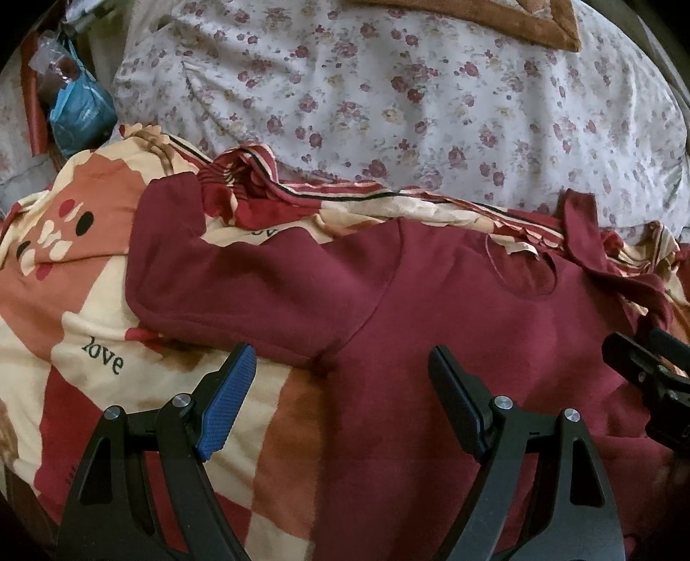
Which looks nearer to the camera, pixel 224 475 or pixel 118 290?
pixel 224 475

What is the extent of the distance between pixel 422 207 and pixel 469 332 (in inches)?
7.09

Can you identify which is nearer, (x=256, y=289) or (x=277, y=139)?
(x=256, y=289)

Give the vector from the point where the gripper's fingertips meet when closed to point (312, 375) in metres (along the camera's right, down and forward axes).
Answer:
(-0.020, 0.029, 0.043)

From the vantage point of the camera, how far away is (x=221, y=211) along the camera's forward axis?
0.309 m

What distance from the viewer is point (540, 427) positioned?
0.183ft

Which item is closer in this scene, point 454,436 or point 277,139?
point 454,436

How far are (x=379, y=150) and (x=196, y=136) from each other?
0.985ft

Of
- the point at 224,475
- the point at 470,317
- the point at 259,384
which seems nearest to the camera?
the point at 224,475

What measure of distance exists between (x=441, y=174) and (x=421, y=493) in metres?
0.348

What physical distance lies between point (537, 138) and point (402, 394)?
39.0 cm

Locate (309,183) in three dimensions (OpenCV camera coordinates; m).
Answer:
(-0.045, -0.138, 0.351)

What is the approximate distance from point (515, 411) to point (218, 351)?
19.1 cm

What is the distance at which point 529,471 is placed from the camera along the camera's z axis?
10.0 cm

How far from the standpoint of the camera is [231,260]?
23.7 centimetres

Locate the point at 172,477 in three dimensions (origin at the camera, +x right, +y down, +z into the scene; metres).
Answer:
(-0.041, 0.047, 0.041)

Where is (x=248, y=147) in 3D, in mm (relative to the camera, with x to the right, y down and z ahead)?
(-132, -191, 325)

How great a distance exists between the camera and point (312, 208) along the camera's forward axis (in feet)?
1.085

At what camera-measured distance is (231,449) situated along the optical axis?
0.133 m

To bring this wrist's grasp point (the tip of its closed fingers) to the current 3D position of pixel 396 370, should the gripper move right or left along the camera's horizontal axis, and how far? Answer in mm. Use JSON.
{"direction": "right", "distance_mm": 36}

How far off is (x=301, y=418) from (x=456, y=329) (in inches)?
5.13

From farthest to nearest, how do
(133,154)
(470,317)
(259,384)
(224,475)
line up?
1. (133,154)
2. (470,317)
3. (259,384)
4. (224,475)

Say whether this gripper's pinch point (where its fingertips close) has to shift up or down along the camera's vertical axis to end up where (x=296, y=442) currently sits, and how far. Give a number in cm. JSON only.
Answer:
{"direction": "down", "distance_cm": 6.4}

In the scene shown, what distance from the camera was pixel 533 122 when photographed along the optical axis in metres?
0.259

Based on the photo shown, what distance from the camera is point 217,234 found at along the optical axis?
0.988ft

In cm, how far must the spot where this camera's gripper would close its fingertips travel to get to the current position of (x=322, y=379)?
4.9

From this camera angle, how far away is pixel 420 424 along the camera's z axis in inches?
5.47
